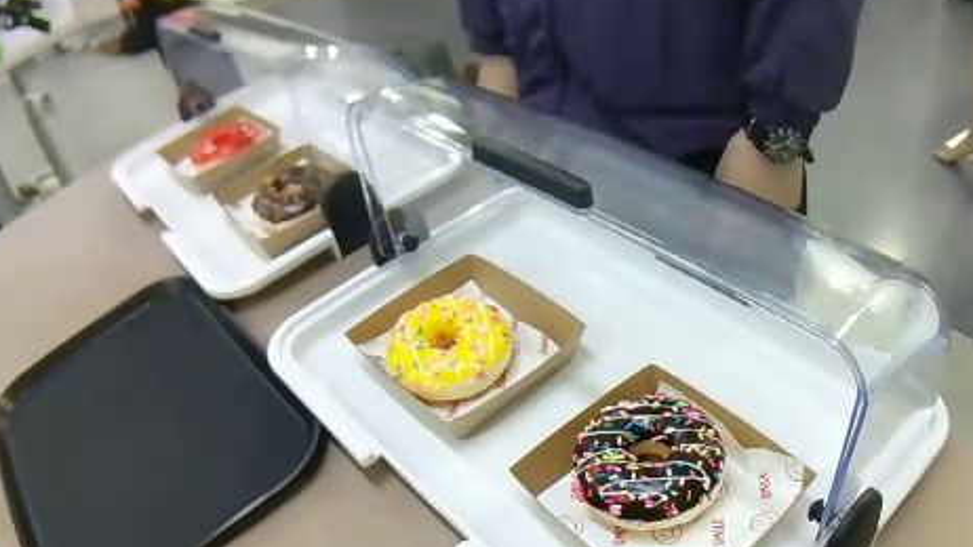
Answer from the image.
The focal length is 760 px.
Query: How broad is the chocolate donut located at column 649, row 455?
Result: 0.090 meters.
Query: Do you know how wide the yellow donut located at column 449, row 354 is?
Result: 0.092 meters.
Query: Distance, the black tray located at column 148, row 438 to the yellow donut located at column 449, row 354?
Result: 0.272 meters.
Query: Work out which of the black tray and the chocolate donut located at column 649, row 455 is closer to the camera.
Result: The chocolate donut.
